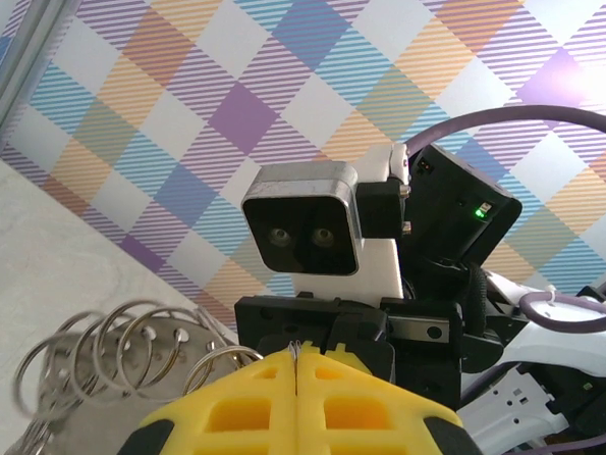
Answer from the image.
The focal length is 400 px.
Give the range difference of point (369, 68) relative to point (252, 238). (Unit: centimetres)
-11.0 centimeters
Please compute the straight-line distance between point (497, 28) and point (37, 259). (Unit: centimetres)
74.4 centimeters
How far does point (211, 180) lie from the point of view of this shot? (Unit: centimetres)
70.5 centimeters
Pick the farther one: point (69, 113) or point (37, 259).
Point (69, 113)
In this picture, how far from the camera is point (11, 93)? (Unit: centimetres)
64.6 centimeters
